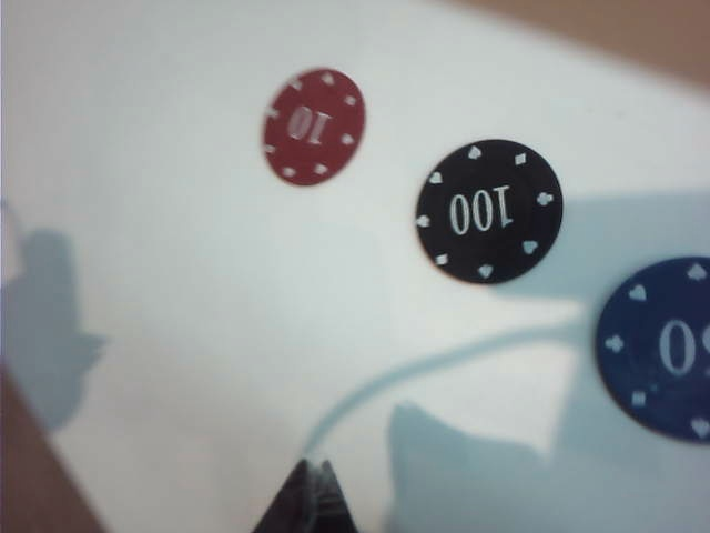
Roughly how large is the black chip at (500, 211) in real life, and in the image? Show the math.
Actual size ≈ 3.8 cm
Opposite edges: (417, 211), (560, 211)
Size in the image = 560 - 417 = 143 px
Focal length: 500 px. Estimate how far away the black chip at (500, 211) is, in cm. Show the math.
Distance = focal length × actual size / size in the image = 500 × 3.8 / 143 = 13.3 cm
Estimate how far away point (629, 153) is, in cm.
12.1
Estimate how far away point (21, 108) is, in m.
0.247
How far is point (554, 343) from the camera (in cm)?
12.2
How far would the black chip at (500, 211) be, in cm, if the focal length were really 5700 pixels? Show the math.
Distance = focal length × actual size / size in the image = 5700 × 3.8 / 143 = 151.5 cm
